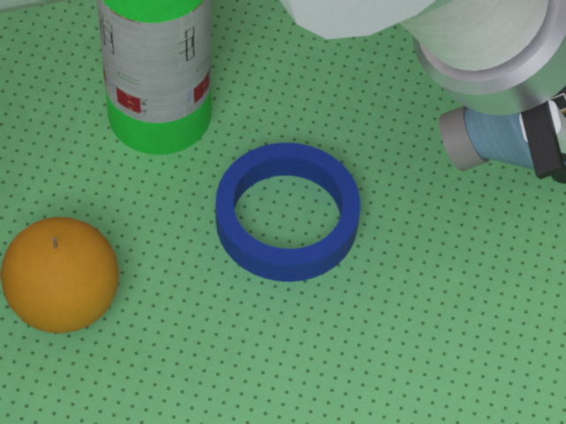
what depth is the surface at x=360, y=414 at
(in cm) Approximately 106.8 centimetres.
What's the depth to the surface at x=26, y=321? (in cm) Approximately 106.1 centimetres.
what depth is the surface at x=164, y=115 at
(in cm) Approximately 113.3 centimetres.
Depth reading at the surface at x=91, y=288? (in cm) Approximately 104.7 centimetres.
